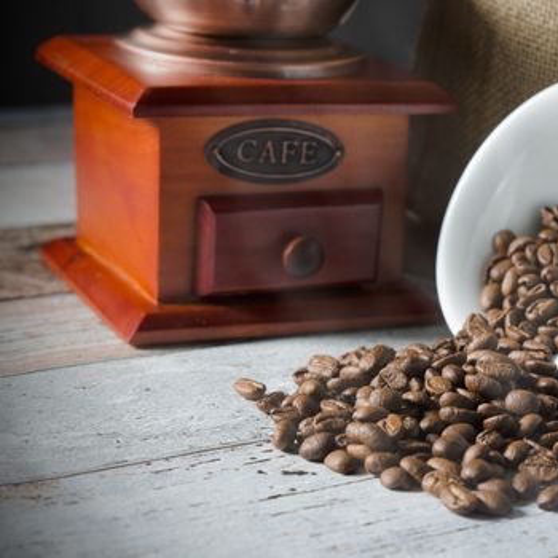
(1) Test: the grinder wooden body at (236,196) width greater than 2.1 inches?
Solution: yep
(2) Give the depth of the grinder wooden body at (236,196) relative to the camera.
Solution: 62.1 centimeters from the camera.
